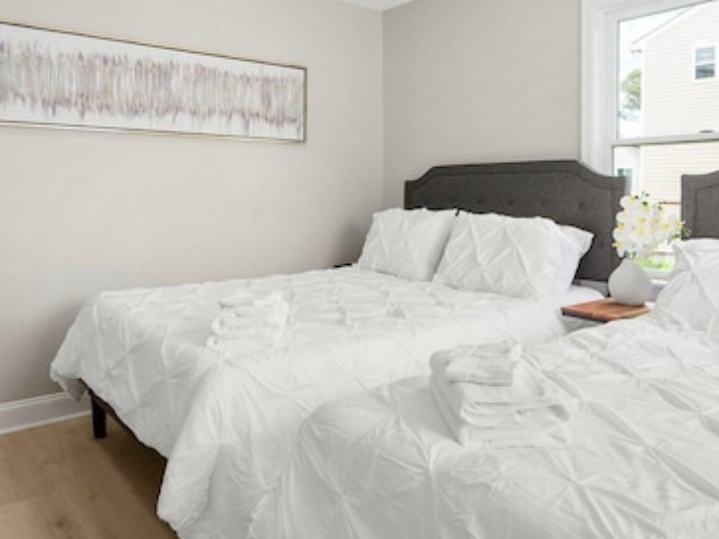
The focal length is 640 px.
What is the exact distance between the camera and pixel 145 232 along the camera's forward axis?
11.5 ft

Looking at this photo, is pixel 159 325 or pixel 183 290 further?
pixel 183 290

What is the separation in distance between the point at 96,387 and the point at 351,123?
98.8 inches

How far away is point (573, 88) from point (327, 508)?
2.68m

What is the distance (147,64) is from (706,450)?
125 inches

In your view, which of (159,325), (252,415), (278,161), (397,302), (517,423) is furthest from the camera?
(278,161)

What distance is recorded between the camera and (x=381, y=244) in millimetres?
3602

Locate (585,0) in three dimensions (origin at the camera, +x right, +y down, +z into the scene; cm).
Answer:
(114, -136, 319)

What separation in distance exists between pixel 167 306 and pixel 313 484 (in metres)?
1.45

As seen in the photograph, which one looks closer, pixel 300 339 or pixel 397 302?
pixel 300 339

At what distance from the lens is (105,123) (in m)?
3.31

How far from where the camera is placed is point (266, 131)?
3.89m

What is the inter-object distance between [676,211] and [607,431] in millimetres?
2042

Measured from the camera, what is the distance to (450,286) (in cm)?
313

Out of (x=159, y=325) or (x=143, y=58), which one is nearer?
(x=159, y=325)

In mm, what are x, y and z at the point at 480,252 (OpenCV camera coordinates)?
(583, -86, 3106)

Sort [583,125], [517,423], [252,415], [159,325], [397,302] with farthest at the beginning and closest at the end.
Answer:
[583,125] > [397,302] > [159,325] > [252,415] > [517,423]

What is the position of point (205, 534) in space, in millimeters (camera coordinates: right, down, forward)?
(-440, 748, 1855)

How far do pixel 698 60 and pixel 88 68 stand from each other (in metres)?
2.98

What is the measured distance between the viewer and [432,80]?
4.07m

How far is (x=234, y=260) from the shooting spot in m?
3.85

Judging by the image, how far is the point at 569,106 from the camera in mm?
3322

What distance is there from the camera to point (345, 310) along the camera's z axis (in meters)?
2.61
